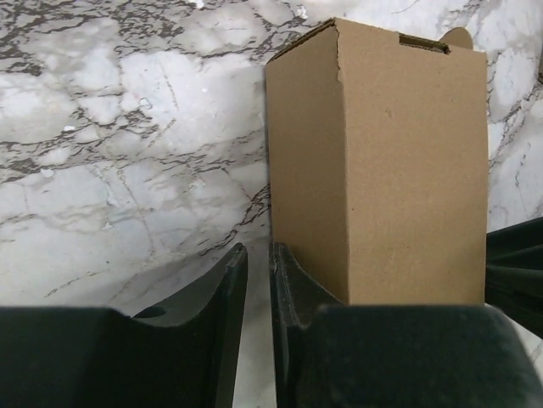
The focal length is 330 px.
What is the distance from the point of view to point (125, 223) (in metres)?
0.131

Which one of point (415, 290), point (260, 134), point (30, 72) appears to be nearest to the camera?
point (30, 72)

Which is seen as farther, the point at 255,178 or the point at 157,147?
the point at 255,178

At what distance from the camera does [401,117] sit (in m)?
0.125

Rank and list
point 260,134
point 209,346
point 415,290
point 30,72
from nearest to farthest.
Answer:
1. point 209,346
2. point 30,72
3. point 415,290
4. point 260,134

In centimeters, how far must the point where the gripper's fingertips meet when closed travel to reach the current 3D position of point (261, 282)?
2.2

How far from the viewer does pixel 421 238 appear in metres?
0.136

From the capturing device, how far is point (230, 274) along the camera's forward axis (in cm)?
10.3

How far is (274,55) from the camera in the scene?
158 mm

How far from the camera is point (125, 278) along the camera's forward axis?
5.19 inches

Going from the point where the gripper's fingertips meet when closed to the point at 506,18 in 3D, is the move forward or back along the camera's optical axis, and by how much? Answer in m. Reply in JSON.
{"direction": "forward", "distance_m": 0.107}

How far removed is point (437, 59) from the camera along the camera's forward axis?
134 millimetres

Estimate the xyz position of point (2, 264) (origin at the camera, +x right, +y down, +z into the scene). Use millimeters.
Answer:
(-93, 19, 112)

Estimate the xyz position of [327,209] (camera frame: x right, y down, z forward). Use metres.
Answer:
(0.020, 0.000, 0.125)

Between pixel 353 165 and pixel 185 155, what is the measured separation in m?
0.070

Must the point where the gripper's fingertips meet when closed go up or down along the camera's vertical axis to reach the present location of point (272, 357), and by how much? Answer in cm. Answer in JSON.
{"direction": "down", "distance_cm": 5.7}

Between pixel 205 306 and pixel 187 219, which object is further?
pixel 187 219

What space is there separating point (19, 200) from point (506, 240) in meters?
0.235

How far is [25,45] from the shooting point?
0.112 m

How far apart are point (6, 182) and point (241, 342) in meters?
0.115

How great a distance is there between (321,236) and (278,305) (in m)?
0.054

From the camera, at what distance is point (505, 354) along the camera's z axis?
3.1cm

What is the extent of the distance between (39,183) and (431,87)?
15.2cm

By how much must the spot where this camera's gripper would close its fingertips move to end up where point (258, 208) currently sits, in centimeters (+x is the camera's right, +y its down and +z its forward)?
(-0.1, -1.8, 1.0)

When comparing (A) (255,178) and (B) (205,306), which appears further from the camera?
(A) (255,178)

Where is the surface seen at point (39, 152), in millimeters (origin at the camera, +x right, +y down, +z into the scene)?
(-83, -20, 116)

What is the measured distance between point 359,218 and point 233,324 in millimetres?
57
